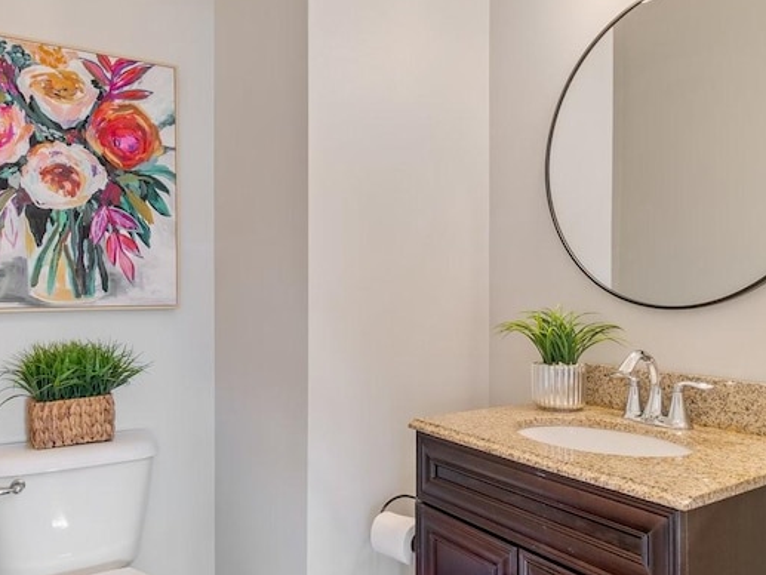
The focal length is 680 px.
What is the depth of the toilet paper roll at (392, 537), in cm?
165.2
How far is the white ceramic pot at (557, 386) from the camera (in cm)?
164.8
